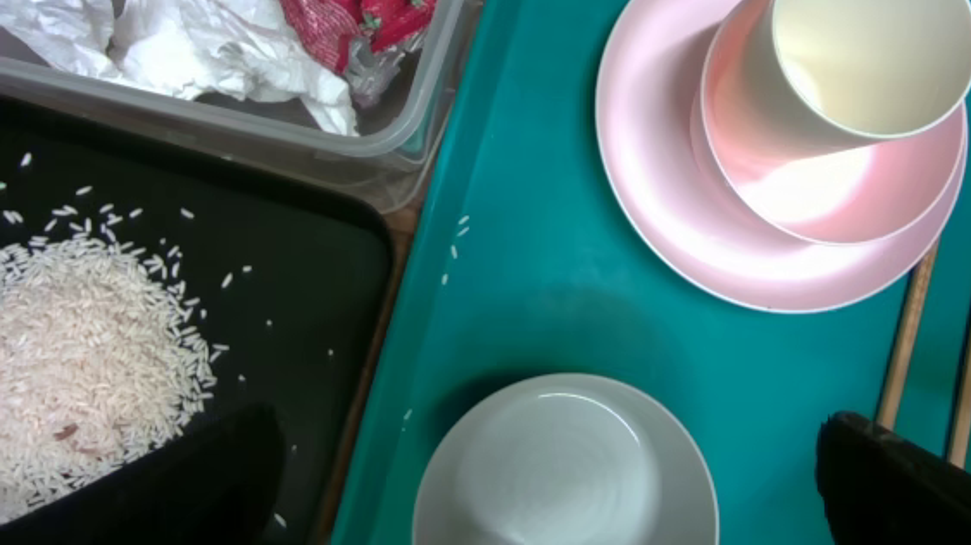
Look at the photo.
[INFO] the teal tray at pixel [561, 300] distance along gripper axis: 15.9 cm
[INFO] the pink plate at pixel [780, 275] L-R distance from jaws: right 11.0 cm
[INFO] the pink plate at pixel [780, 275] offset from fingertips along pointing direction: 16.5 cm
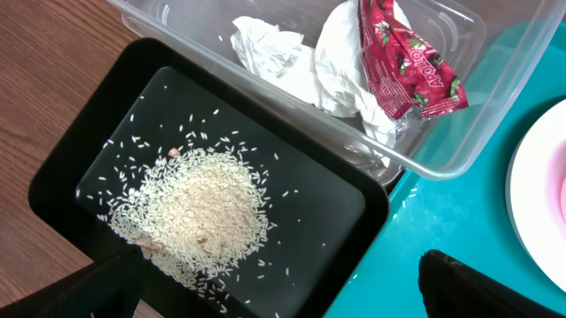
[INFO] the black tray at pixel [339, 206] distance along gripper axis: 14.8 cm
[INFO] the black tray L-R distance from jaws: right 5.1 cm
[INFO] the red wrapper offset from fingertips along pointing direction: 14.3 cm
